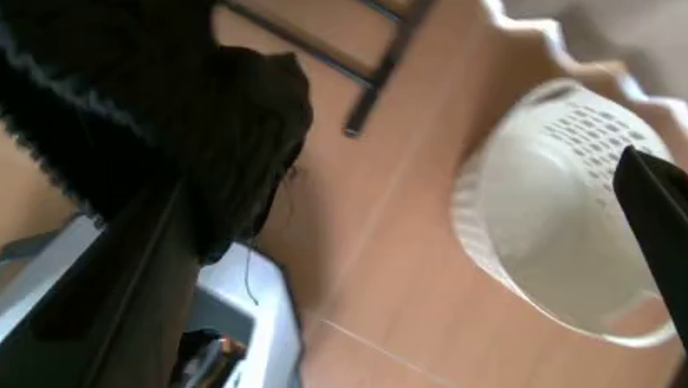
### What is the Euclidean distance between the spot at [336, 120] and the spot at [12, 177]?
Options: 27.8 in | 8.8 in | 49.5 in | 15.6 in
27.8 in

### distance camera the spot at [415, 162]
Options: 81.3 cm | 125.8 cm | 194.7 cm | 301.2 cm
125.8 cm

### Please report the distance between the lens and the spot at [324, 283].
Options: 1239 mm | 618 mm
1239 mm

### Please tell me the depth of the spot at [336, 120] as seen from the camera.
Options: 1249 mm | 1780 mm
1249 mm

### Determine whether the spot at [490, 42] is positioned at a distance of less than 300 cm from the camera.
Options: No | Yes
Yes

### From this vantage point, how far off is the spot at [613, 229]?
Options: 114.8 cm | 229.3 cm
114.8 cm

